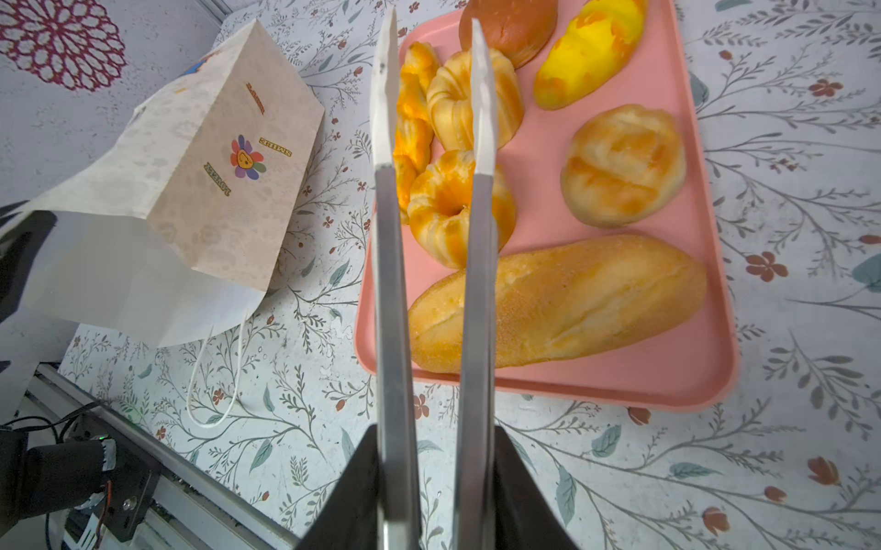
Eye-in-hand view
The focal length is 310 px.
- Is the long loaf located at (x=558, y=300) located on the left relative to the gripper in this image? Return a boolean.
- False
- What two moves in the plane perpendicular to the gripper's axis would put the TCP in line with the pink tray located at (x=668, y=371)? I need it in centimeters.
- The gripper should go 14.6 centimeters to the right and 5.3 centimeters down.
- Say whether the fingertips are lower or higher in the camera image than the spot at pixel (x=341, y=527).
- In the camera image, the fingertips appear higher than the spot at pixel (x=341, y=527).
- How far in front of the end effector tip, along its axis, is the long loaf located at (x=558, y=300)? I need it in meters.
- Around 0.091 meters to go.
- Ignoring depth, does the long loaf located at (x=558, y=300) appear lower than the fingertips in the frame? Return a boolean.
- False.
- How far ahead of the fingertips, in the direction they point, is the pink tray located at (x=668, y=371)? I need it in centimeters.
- About 8.1 centimeters.
